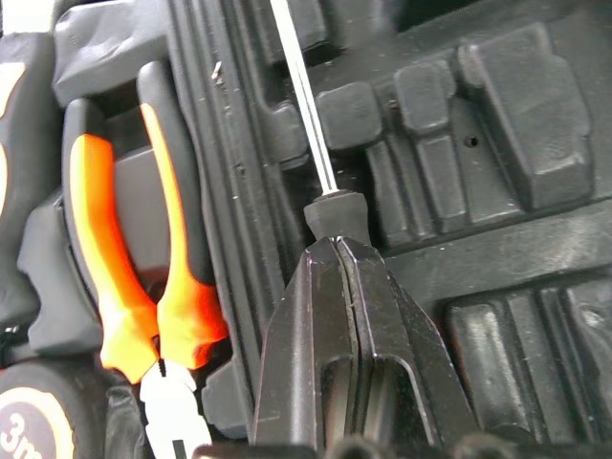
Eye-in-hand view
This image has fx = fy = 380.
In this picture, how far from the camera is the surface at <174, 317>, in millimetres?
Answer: Roughly 112 mm.
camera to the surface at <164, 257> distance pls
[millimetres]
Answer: 125 mm or so.
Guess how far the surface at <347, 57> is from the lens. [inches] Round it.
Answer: About 5 in from the camera.
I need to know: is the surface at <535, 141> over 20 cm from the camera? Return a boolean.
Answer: false
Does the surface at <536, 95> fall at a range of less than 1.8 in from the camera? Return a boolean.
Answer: false
